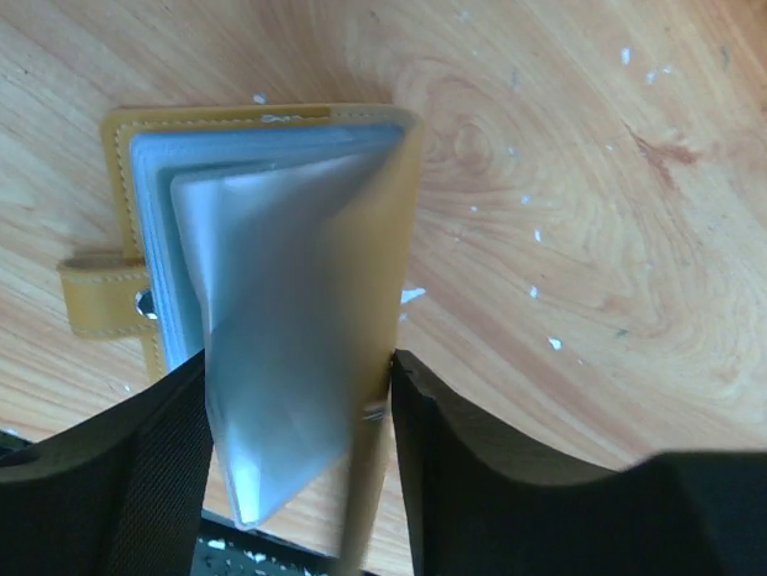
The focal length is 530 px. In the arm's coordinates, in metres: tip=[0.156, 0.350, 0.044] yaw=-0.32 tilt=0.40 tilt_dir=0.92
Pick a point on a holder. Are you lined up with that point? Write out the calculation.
Holder: pixel (279, 309)
Where the gripper would land: (307, 363)
Gap right in the image ~ -0.008 m
Gap up in the image ~ 0.023 m
Image right, in the arm's axes = (cos(yaw), sin(yaw)) = (cos(-0.32), sin(-0.32)) = (0.949, -0.315)
Image up, in the arm's axes = (-sin(yaw), cos(yaw)) = (0.315, 0.949)
Move = gap right * image right + gap up * image up = -0.008 * (0.949, -0.315) + 0.023 * (0.315, 0.949) = (0.000, 0.024) m
New position = tip + move = (0.156, 0.350) + (0.000, 0.024) = (0.156, 0.374) m
Distance to move = sqrt(0.000**2 + 0.024**2) = 0.024 m
Lined up (within 0.02 m)? 0.024 >= 0.02, so no
